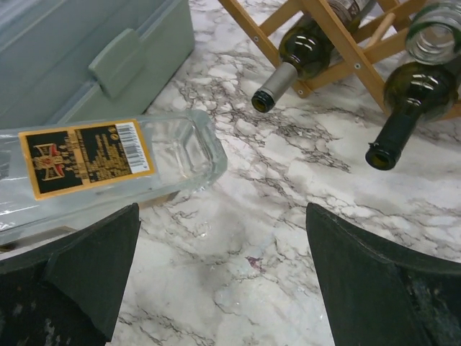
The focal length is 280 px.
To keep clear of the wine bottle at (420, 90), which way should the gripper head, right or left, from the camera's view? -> left
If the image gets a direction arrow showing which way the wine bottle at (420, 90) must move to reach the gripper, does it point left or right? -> left
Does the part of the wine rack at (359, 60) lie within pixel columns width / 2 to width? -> yes
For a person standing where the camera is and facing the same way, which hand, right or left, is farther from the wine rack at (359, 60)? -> left
